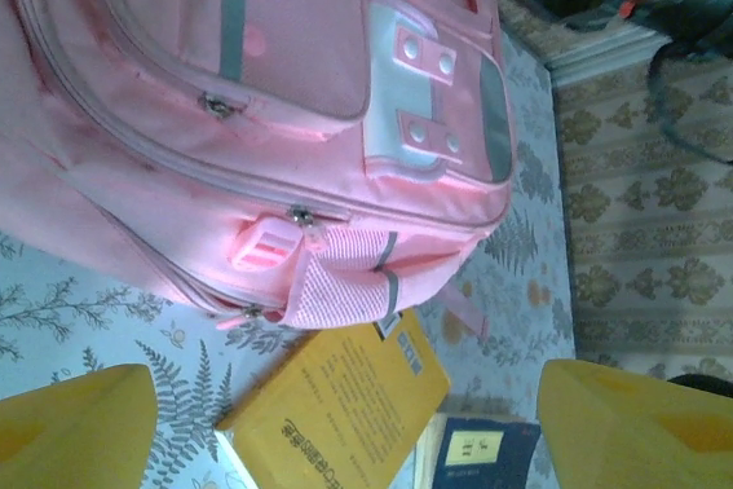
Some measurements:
Hit the bag @ <226, 98> from its right side, as seen in the image: would it move toward the picture's middle?
no
Does a leftward nudge carry the bag @ <226, 98> away from the centre or toward the centre of the image?
away from the centre
